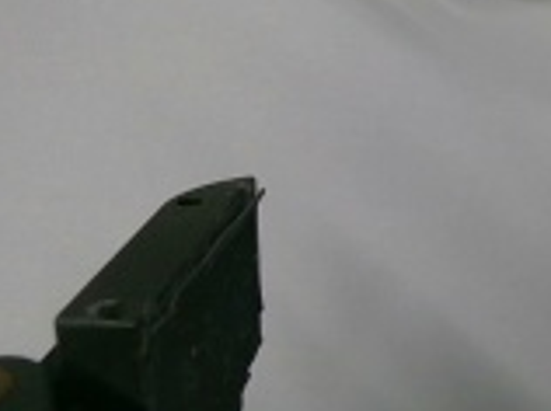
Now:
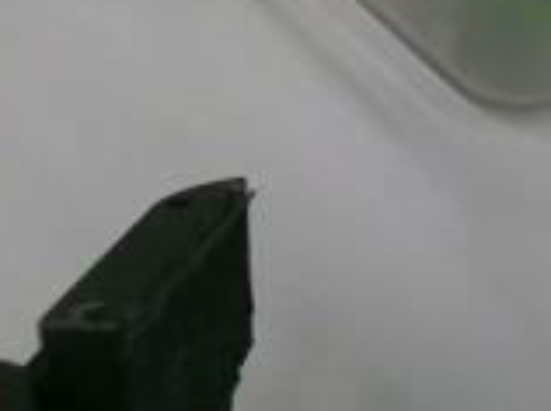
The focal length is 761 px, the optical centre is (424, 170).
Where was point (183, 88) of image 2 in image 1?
[179, 28]
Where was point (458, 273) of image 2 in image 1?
[490, 169]
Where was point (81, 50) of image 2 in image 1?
[75, 9]
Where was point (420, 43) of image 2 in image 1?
out of view
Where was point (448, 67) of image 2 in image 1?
out of view
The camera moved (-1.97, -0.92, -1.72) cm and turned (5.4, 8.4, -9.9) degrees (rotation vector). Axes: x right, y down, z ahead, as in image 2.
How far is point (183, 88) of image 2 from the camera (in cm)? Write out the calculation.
In image 1: (179, 28)
Lens distortion: small
Corrected for the turn = (179, 28) rotated by (-5.4, -8.4, 9.9) degrees = (78, 44)
Parallax in x = 78 - 183 = -105 px
Pixels from centre = 78 - 424 = -346 px
Depth = (focal length × move right - pixels from centre × move ahead) / parallax = (761 × (-1.97) - (-346) × (-1.72)) / (-105) = (-1499.17 - 595.12) / (-105) = -2094.29 / (-105) = 19.9 cm
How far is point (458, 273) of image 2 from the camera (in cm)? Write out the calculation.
In image 1: (490, 169)
Lens distortion: small
Corrected for the turn = (490, 169) rotated by (-5.4, -8.4, 9.9) degrees = (372, 242)
Parallax in x = 372 - 458 = -86 px
Pixels from centre = 372 - 424 = -52 px
Depth = (focal length × move right - pixels from centre × move ahead) / parallax = (761 × (-1.97) - (-52) × (-1.72)) / (-86) = (-1499.17 - 89.44) / (-86) = -1588.61 / (-86) = 18.5 cm
